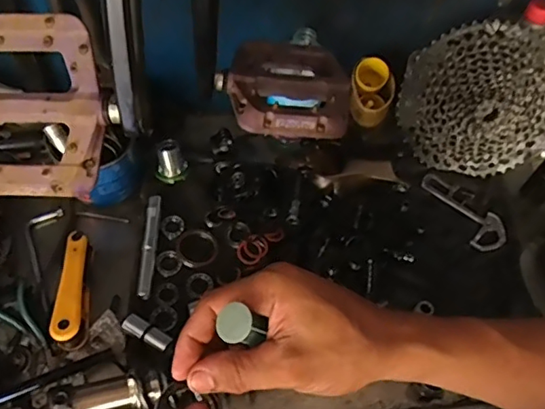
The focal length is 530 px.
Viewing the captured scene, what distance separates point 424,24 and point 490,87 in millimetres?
117

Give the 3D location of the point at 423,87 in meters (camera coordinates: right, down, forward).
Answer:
(0.190, -0.148, 0.683)

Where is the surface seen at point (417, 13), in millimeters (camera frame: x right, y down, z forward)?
(178, -236, 665)

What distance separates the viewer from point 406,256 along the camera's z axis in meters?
0.634

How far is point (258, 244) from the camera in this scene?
2.108 feet

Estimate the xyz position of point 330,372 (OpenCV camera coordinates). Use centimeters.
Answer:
(3.3, 9.7, 31.0)

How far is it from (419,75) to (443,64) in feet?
0.102

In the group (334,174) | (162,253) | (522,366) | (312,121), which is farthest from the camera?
(334,174)

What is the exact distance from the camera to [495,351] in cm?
34.3

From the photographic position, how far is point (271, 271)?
0.325 metres

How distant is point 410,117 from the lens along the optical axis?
0.705 metres

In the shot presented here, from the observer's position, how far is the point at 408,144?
2.357 feet

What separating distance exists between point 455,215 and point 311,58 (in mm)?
337

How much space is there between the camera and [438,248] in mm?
658

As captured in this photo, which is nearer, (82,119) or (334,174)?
(82,119)

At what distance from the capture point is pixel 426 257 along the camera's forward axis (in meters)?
0.645

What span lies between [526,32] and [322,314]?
1.714 ft

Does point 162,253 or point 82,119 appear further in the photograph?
point 162,253

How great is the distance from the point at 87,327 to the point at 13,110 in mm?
315

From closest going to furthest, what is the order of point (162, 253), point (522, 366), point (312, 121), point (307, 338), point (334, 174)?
point (307, 338) < point (522, 366) < point (312, 121) < point (162, 253) < point (334, 174)

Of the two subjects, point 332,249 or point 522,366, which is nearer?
point 522,366

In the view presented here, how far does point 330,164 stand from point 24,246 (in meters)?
0.390

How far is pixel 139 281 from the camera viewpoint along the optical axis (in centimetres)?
60.6
